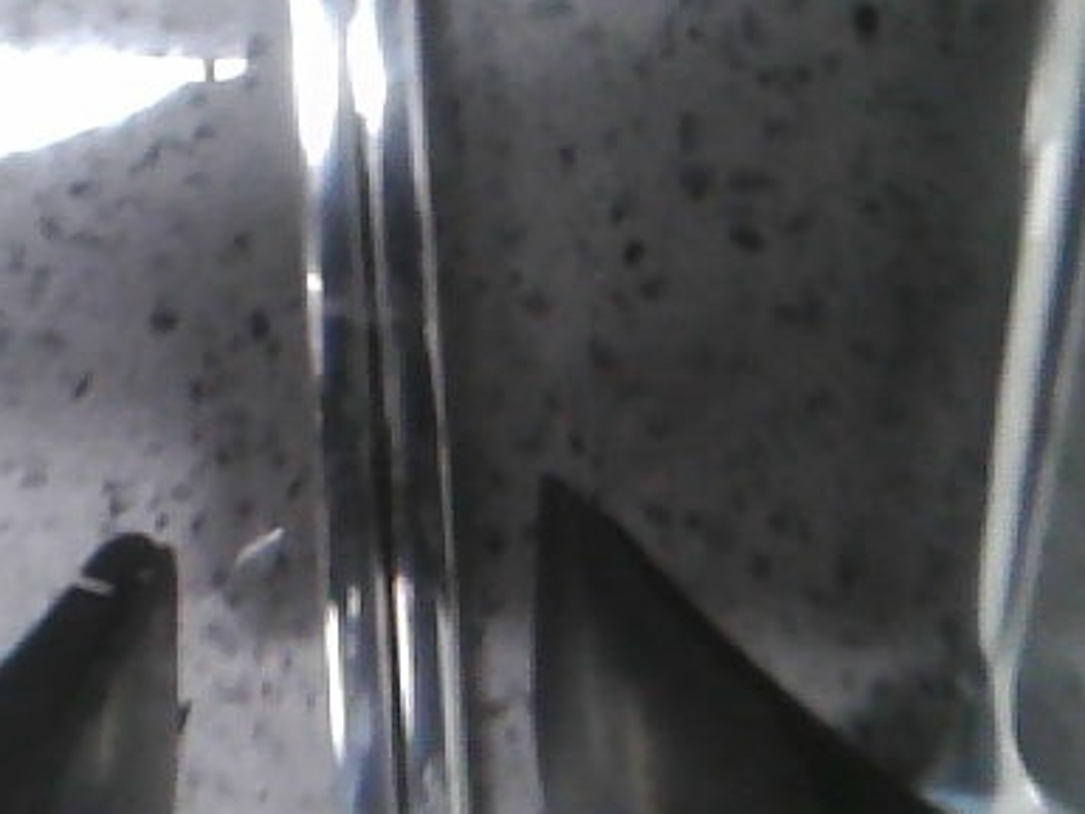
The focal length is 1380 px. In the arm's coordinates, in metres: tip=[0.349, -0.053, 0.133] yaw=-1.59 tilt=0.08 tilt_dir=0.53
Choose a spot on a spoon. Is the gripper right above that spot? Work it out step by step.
Spoon: at (982, 784)
Spot straight below the gripper: (378, 521)
Gap right in the picture ~ 0.060 m
Gap up in the picture ~ -0.030 m
Picture right, in the arm's axes = (cos(yaw), sin(yaw)) = (cos(-1.59), sin(-1.59)) = (-0.019, -1.000)
Picture up, in the arm's axes = (-sin(yaw), cos(yaw)) = (1.000, -0.019)
Move = gap right * picture right + gap up * picture up = 0.060 * (-0.019, -1.000) + (-0.030) * (1.000, -0.019) = (-0.031, -0.059) m
Target = tip + move = (0.349, -0.053) + (-0.031, -0.059) = (0.318, -0.112) m
Length of the move = sqrt((-0.031)**2 + (-0.059)**2) = 0.067 m
Lined up (within 0.02 m)? 0.067 >= 0.02, so no
